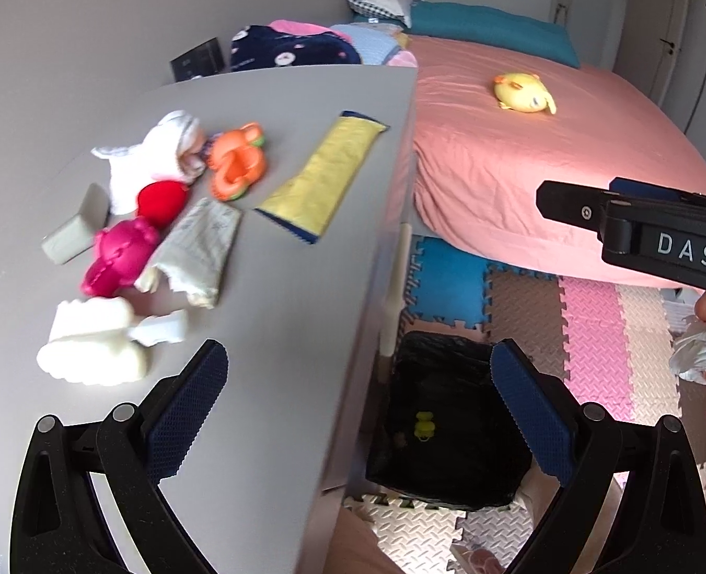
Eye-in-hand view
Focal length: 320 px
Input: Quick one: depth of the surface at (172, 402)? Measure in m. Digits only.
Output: 0.074
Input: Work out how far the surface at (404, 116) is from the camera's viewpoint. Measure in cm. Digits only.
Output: 28.8
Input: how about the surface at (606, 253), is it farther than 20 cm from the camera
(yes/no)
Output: No.
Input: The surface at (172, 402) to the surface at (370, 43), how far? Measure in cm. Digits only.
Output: 110.2
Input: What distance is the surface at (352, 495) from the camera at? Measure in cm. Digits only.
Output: 70.2
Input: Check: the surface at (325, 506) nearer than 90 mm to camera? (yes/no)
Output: No.
